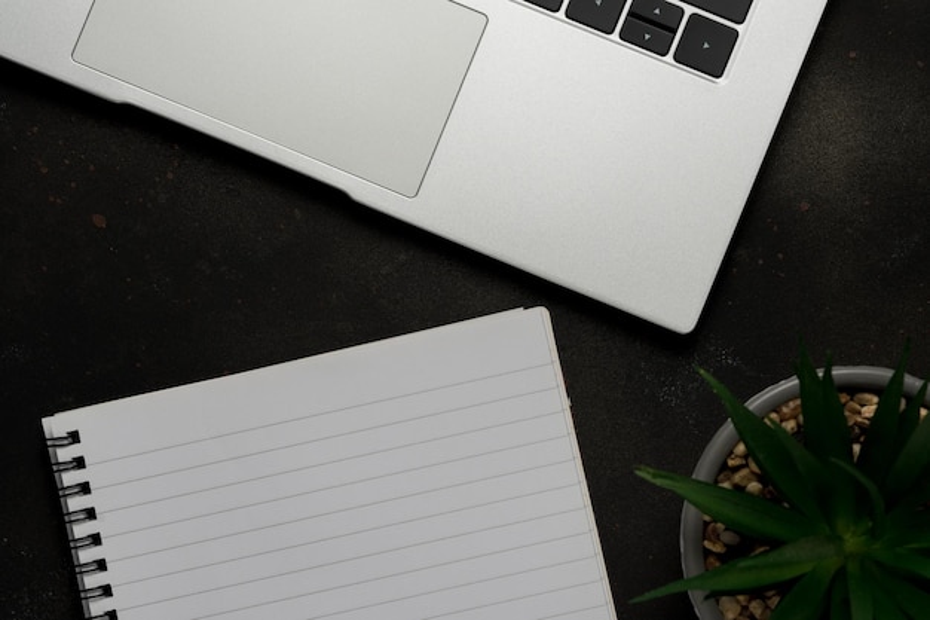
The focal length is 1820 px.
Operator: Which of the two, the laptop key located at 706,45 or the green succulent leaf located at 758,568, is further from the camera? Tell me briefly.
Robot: Probably the laptop key.
